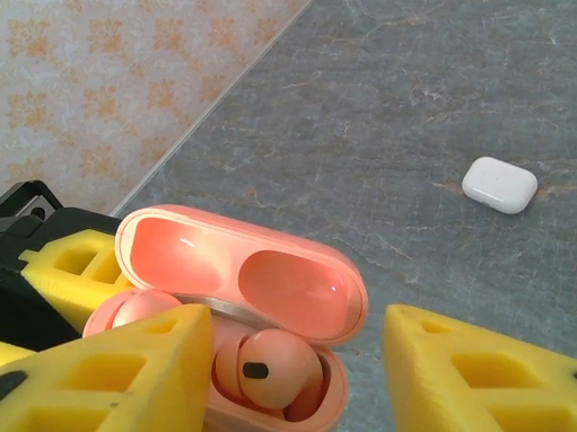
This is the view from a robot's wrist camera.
### how big is the earbud at <270, 368> lengthwise
Give it in inches. Just the number.
1.0

### Checking: how far is the salmon-pink charging case at <287, 281> from my camera right now? Give it in inches. Just the number.
4.0

